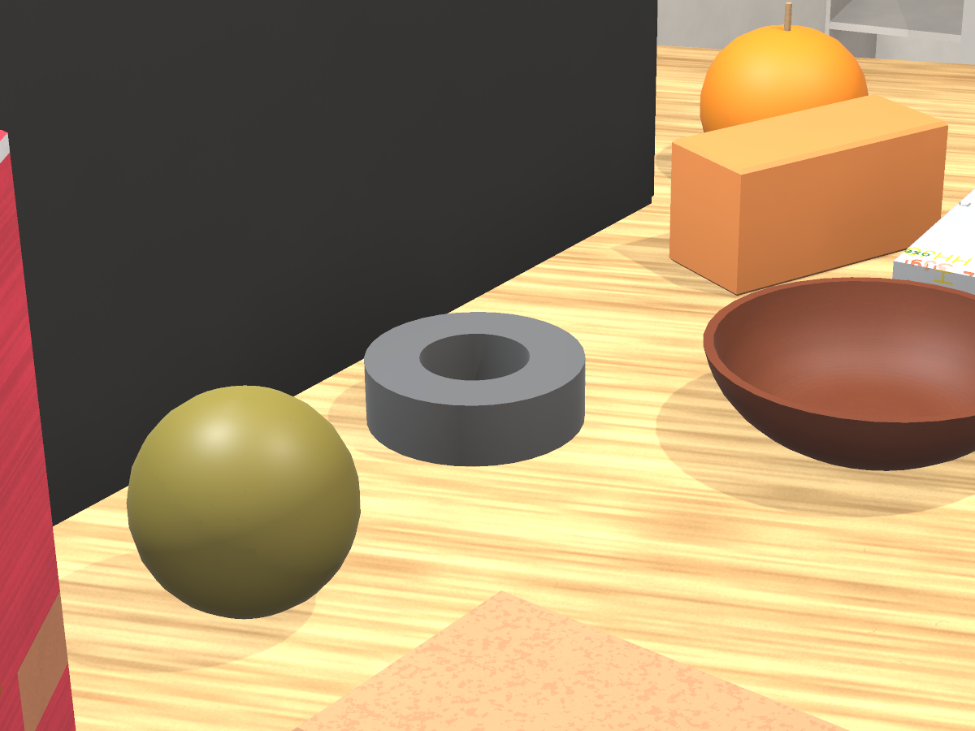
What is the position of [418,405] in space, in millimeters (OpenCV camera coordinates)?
(-19, 11, 599)

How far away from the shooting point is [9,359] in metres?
0.383

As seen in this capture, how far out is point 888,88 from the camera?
2.959 ft

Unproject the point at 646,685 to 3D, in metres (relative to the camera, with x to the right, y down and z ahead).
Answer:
(0.029, 0.059, 0.396)

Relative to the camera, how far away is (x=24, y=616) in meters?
0.396

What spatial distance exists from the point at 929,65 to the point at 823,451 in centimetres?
39.7

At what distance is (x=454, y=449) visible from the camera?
0.601 meters

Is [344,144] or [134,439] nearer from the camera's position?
[134,439]

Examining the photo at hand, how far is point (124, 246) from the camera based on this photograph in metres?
0.570

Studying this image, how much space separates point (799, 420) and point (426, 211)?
158 mm

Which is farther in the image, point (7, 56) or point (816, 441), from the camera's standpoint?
point (816, 441)

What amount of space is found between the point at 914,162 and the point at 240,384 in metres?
0.250

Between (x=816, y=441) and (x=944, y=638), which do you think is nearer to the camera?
(x=944, y=638)

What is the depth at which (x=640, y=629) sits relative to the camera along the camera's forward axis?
52.5cm

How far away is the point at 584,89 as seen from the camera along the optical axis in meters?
0.731

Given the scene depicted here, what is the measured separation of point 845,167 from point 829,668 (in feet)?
0.810

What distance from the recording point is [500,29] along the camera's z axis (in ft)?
2.240
